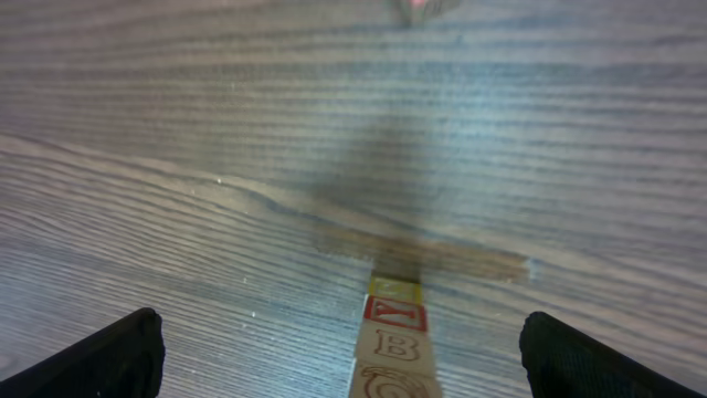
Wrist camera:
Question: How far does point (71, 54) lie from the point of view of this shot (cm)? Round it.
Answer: About 23 cm from the camera.

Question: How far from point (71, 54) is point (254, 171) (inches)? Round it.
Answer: My estimate is 6 in.

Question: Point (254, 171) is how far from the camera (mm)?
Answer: Around 221 mm.

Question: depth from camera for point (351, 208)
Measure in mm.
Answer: That's 214 mm.

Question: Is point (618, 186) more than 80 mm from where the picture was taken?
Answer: Yep

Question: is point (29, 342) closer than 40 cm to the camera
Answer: Yep

